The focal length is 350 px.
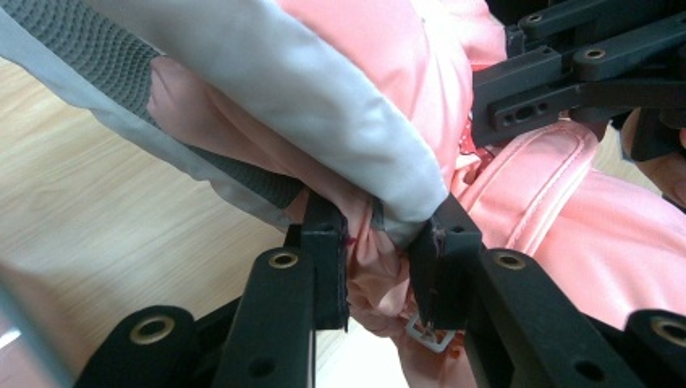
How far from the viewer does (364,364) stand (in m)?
0.246

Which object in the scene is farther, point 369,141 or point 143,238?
point 143,238

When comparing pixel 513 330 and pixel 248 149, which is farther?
pixel 248 149

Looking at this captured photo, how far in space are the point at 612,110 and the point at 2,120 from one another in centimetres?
34.6

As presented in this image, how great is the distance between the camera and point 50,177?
237 millimetres

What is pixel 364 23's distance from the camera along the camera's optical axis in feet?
0.199

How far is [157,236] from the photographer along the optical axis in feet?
0.790

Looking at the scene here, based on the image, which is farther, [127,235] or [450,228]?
[127,235]

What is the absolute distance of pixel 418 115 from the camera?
7.2 cm

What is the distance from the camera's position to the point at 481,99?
90mm

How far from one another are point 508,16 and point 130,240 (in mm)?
252

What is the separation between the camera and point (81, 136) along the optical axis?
9.93 inches

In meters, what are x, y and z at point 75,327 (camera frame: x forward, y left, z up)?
(0.209, 0.161, -0.080)

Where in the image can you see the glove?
(518, 194)

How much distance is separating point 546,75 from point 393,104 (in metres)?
0.051

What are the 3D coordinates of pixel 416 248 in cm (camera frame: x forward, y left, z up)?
(8.8, -1.8, -1.4)

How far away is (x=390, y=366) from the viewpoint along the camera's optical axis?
0.250m
